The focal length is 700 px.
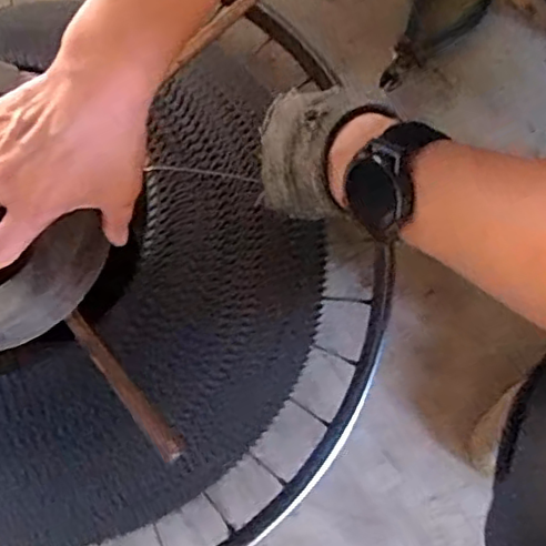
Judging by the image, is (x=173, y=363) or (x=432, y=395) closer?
(x=173, y=363)

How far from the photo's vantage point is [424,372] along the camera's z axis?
673mm

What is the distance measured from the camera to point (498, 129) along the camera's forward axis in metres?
0.734

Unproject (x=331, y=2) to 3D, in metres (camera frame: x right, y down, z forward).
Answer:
(0.063, -0.297, 0.763)

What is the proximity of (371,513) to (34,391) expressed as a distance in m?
0.334

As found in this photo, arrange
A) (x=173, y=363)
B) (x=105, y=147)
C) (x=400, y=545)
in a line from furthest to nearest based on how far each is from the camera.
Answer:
(x=400, y=545) > (x=173, y=363) > (x=105, y=147)

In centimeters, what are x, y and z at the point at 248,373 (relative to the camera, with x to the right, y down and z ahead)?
(-2.1, 8.1, 56.5)

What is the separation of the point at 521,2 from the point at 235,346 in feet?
1.596

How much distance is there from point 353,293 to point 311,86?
209 millimetres

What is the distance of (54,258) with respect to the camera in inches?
17.22

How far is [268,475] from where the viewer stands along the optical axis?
0.648 m

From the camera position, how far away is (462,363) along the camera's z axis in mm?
674

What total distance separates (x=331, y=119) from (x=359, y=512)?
38.9cm

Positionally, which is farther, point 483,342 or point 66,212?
point 483,342

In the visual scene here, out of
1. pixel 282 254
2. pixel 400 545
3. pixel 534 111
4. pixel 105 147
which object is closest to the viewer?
pixel 105 147

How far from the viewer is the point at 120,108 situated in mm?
395

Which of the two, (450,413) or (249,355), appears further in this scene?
(450,413)

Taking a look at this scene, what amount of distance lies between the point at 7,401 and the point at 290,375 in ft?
0.754

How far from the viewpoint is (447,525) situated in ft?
2.113

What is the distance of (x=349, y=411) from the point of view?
0.607m

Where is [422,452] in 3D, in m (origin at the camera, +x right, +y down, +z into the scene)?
(0.138, 0.167, 0.658)

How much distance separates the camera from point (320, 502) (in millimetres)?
655

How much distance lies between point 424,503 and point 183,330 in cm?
29.3
